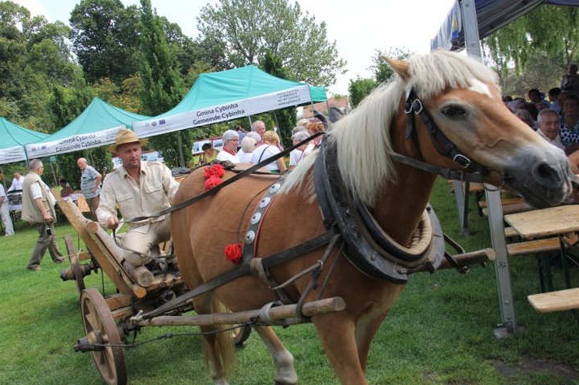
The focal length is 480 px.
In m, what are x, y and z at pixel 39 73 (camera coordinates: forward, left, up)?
(43.72, 22.91, 10.89)

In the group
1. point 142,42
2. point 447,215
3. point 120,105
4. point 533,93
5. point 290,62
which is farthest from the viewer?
point 290,62

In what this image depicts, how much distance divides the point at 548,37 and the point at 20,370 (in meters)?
11.5

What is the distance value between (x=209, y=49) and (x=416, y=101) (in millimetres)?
51517

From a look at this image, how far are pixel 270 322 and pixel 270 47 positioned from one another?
4687cm

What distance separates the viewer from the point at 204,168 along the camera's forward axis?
141 inches

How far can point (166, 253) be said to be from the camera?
4.57m

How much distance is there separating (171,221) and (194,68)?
40.9 metres

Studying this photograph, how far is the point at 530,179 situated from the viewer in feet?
5.07

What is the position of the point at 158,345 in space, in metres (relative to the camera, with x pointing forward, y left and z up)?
(4.65, 1.28, -1.50)

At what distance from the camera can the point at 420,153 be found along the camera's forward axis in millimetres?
1918

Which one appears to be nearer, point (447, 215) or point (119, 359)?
point (119, 359)

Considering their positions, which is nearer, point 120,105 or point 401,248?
point 401,248

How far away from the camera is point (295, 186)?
7.98ft

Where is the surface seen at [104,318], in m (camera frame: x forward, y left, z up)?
(3.55, 1.38, -0.94)

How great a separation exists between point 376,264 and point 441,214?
6.66 m

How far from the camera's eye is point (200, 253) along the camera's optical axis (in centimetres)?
307

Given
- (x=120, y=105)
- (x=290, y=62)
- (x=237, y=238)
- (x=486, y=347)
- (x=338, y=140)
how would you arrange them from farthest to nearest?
(x=290, y=62) > (x=120, y=105) > (x=486, y=347) > (x=237, y=238) > (x=338, y=140)

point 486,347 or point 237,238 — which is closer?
point 237,238

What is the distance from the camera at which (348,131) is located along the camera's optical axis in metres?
2.18

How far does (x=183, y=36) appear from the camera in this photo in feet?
175

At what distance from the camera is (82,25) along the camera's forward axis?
51929 millimetres

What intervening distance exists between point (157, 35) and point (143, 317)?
63.6 ft
